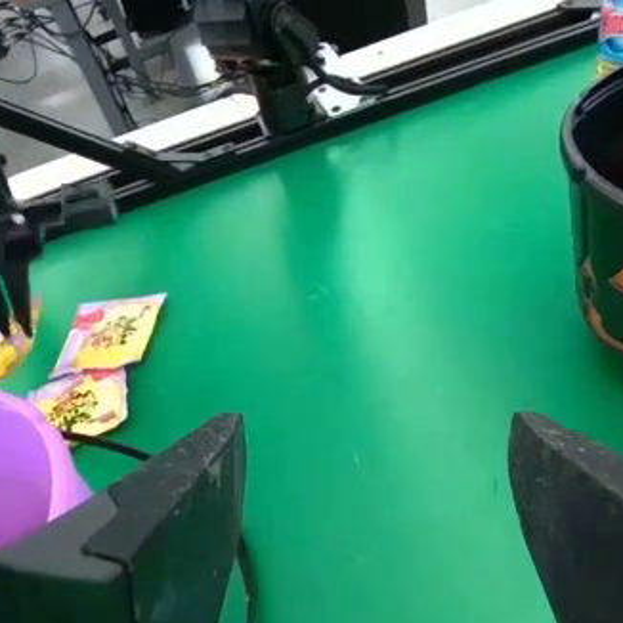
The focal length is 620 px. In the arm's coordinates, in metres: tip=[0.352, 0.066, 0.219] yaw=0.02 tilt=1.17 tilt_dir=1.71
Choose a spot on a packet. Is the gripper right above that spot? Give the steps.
Packet: at (81, 400)
Spot straight below the gripper: below the image
Gap right in the image ≈ -0.247 m
Gap up in the image ≈ 0.226 m
Image right, in the arm's axes = (cos(yaw), sin(yaw)) = (cos(0.02), sin(0.02)) = (1.000, 0.020)
Image up, in the arm's axes = (-sin(yaw), cos(yaw)) = (-0.020, 1.000)
Move = gap right * image right + gap up * image up = -0.247 * (1.000, 0.020) + 0.226 * (-0.020, 1.000) = (-0.252, 0.221) m
Target = tip + move = (0.352, 0.066) + (-0.252, 0.221) = (0.100, 0.287) m
Length of the move = sqrt((-0.252)^2 + 0.221^2) = 0.335 m
Lined up (within 0.02 m)? 0.335 >= 0.02, so no
